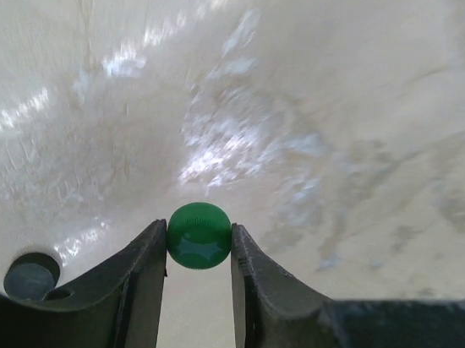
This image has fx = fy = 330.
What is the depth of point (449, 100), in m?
0.256
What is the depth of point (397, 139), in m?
0.253
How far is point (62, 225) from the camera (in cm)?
20.6
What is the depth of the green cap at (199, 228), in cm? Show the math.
Actual span: about 2.8 cm
Opposite edges: (199, 203), (199, 269)
Apparent span = 269 - 203 = 66 px
Depth = focal length * actual span / apparent span = 330 * 2.8 / 66 = 14.0 cm
